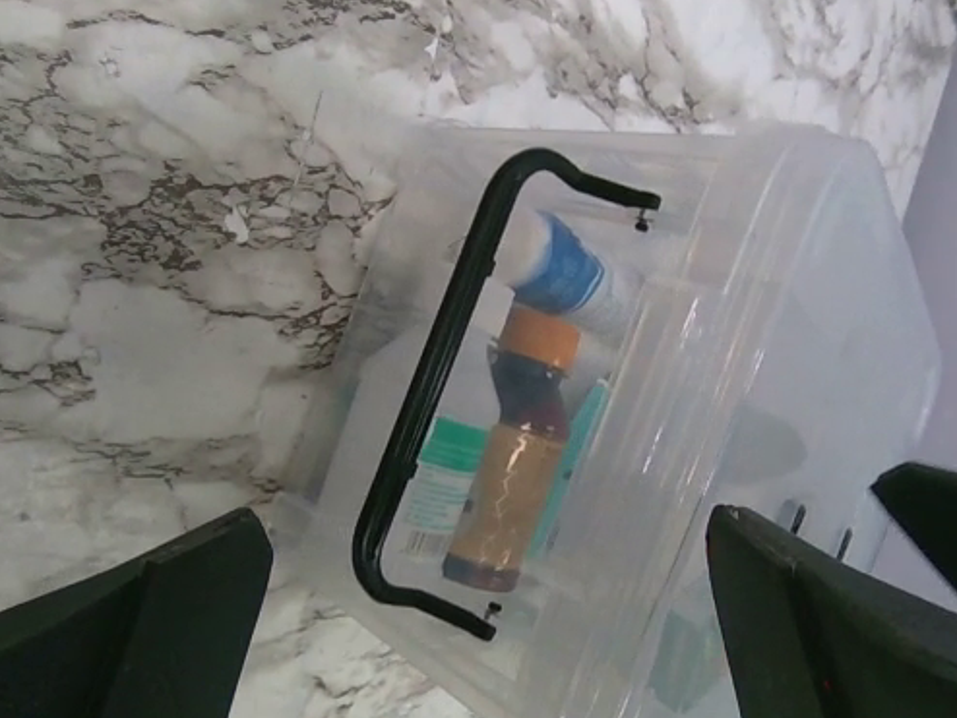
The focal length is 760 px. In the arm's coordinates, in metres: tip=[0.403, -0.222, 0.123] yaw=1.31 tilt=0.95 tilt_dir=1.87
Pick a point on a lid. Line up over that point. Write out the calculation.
Lid: pixel (539, 335)
Going straight down, the gripper lands at: (392, 480)
Error right in the image ≈ 0.097 m
Error up in the image ≈ 0.001 m
Image right, in the arm's axes = (cos(yaw), sin(yaw)) = (cos(1.31), sin(1.31)) = (0.258, 0.966)
Image up, in the arm's axes = (-sin(yaw), cos(yaw)) = (-0.966, 0.258)
Move = error right × image right + error up × image up = 0.097 × (0.258, 0.966) + 0.001 × (-0.966, 0.258) = (0.024, 0.094) m
Target = tip + move = (0.403, -0.222) + (0.024, 0.094) = (0.427, -0.128) m
Distance to move = √(0.024² + 0.094²) = 0.097 m
Lined up before moving (within 0.02 m)? 0.097 ≥ 0.02, so no
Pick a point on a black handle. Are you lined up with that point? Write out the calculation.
Black handle: pixel (473, 264)
Going straight down, the gripper lands at: (392, 480)
Error right in the image ≈ 0.024 m
Error up in the image ≈ 0.044 m
Image right, in the arm's axes = (cos(yaw), sin(yaw)) = (cos(1.31), sin(1.31)) = (0.258, 0.966)
Image up, in the arm's axes = (-sin(yaw), cos(yaw)) = (-0.966, 0.258)
Move = error right × image right + error up × image up = 0.024 × (0.258, 0.966) + 0.044 × (-0.966, 0.258) = (-0.036, 0.035) m
Target = tip + move = (0.403, -0.222) + (-0.036, 0.035) = (0.367, -0.187) m
Distance to move = √((-0.036)² + 0.035²) = 0.050 m
Lined up (within 0.02 m)? 0.050 ≥ 0.02, so no
